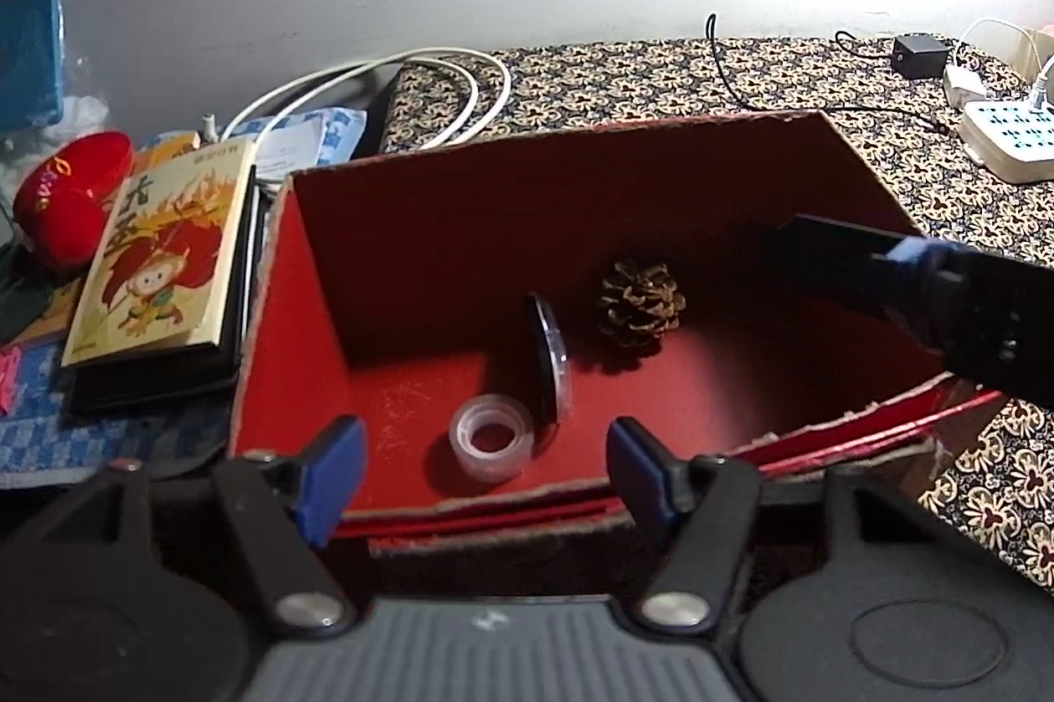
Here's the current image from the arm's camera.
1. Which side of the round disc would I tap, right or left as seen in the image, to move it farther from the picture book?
left
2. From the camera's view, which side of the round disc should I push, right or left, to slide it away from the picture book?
left
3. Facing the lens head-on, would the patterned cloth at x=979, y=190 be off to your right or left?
left
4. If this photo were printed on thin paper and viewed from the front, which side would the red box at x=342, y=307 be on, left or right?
left
